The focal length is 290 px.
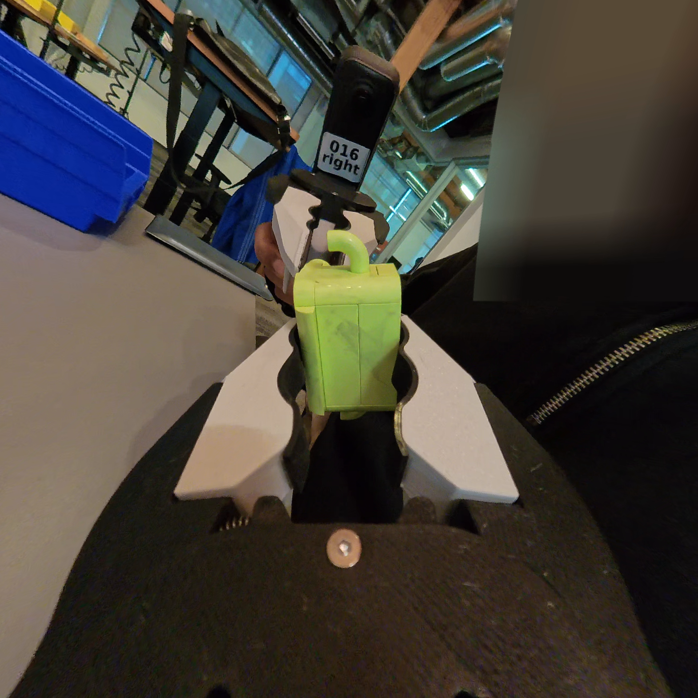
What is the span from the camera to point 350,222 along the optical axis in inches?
7.80

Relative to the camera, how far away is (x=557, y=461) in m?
0.169

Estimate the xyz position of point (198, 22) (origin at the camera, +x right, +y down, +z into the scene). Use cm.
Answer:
(-55.7, -120.8, 108.4)

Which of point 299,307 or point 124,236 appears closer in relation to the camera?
point 299,307

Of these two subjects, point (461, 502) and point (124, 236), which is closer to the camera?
point (461, 502)

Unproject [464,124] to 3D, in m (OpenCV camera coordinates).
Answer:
(1.378, -2.689, 3.507)

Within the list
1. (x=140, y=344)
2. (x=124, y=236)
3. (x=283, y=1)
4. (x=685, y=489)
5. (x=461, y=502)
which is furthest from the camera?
(x=283, y=1)

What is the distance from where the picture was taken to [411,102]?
3368mm

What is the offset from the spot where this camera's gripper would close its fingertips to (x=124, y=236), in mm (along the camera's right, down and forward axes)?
(-277, -124, 209)

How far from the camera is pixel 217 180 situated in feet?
5.662

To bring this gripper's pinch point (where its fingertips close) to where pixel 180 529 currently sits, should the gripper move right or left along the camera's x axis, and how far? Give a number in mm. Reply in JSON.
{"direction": "left", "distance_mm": 32}

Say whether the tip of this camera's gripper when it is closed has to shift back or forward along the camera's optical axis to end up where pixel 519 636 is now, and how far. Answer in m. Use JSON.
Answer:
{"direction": "back", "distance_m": 0.112}

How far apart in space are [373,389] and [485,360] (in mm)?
146

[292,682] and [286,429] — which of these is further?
[286,429]

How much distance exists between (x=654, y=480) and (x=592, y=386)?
2.12 inches

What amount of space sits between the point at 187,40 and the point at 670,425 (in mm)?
1767

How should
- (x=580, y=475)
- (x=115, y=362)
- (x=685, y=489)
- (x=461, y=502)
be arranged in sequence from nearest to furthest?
(x=461, y=502)
(x=685, y=489)
(x=580, y=475)
(x=115, y=362)

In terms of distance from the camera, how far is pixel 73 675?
39 millimetres

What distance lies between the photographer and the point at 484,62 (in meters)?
2.171

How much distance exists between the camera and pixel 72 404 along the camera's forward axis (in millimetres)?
165

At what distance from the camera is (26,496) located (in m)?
0.124

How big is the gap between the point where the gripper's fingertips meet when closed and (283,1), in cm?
654.8

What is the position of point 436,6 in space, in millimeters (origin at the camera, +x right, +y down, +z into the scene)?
(647, -2523, 2159)

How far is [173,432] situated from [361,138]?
24.5cm

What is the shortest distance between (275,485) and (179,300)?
0.325 m

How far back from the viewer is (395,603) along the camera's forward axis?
4.4 centimetres

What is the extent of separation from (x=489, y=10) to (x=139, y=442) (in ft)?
9.714
